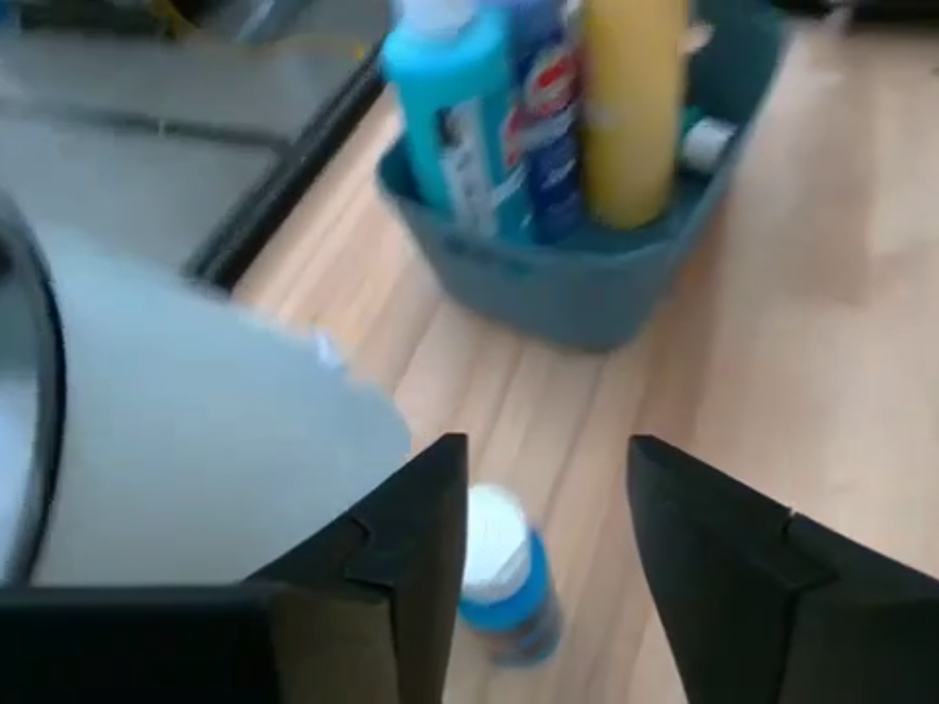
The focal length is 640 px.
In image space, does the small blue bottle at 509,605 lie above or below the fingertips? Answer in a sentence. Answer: The small blue bottle at 509,605 appears below the fingertips in the picture.
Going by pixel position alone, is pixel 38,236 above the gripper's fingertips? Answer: Yes.
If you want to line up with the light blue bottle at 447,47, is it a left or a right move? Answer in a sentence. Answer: With the gripper as reference, the light blue bottle at 447,47 sits to the left.
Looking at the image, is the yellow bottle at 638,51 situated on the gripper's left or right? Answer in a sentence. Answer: To bring the tool in line with the yellow bottle at 638,51, nudge it right.
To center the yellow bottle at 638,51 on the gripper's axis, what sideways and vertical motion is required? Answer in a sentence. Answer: The alignment correction needed for the yellow bottle at 638,51 in the gripper's own frame is 5.2 cm right and 8.7 cm up.
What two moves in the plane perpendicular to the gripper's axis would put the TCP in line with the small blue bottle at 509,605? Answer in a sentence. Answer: Aligning the claw with the small blue bottle at 509,605 in gripper coordinates takes 0.6 cm left and 7.2 cm down.
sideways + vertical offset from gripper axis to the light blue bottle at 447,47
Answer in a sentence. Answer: To center the light blue bottle at 447,47 on the tool axis, the gripper moves 2.8 cm left and 8.4 cm up.
